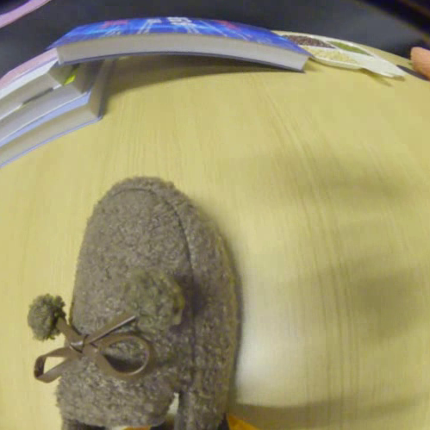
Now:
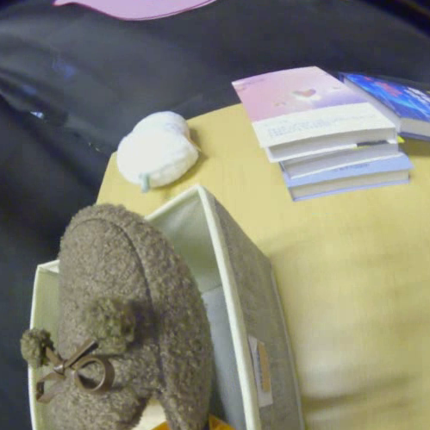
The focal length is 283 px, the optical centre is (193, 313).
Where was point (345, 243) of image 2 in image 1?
[8, 202]
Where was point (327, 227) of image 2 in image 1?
[4, 190]
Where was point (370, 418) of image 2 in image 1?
[4, 382]
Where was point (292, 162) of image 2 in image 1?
out of view
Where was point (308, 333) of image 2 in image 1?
out of view
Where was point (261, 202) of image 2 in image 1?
out of view
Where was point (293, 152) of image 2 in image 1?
out of view
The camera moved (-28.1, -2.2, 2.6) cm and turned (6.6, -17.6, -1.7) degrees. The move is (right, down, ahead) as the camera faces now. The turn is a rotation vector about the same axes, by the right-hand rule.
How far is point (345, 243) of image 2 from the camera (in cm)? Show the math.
In image 1: (8, 202)
Lens distortion: too large to triangulate
Estimated depth ~ 27.2 cm
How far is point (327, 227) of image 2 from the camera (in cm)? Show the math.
In image 1: (4, 190)
Lens distortion: too large to triangulate
Estimated depth ~ 28.6 cm
